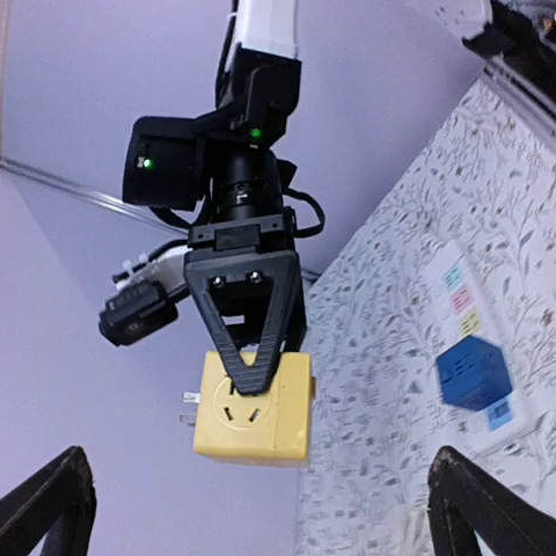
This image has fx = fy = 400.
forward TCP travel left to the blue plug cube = 217 millimeters
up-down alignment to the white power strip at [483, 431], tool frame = Down: 223 millimeters
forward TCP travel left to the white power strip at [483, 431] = 195 millimeters
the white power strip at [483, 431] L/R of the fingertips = Right
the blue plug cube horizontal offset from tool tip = Right: 214 millimeters
